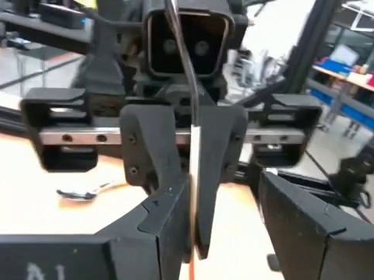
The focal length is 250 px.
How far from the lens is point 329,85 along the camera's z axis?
12.804 ft

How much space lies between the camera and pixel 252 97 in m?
0.486

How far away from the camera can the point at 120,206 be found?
399 mm

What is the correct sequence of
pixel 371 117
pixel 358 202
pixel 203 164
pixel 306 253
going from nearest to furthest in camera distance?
1. pixel 306 253
2. pixel 203 164
3. pixel 358 202
4. pixel 371 117

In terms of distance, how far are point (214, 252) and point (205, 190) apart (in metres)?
0.276

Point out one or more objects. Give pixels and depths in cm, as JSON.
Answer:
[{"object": "spoon", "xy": [85, 190], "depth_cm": 40.0}]

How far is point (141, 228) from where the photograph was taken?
0.204 ft

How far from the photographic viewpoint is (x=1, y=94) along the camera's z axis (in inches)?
24.25

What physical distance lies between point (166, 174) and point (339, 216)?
83mm

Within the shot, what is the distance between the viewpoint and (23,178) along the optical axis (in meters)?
0.401

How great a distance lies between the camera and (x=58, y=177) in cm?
42.2

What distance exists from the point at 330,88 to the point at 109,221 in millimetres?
4357

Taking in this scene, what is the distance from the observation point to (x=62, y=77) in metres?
3.246

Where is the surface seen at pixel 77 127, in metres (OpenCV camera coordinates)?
(-0.068, -0.007, 0.159)

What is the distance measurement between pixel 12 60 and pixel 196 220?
4307mm

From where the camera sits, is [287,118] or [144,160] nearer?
[144,160]

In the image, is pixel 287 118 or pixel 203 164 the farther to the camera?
pixel 287 118

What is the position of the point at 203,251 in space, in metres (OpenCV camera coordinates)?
(0.008, 0.052, 0.116)
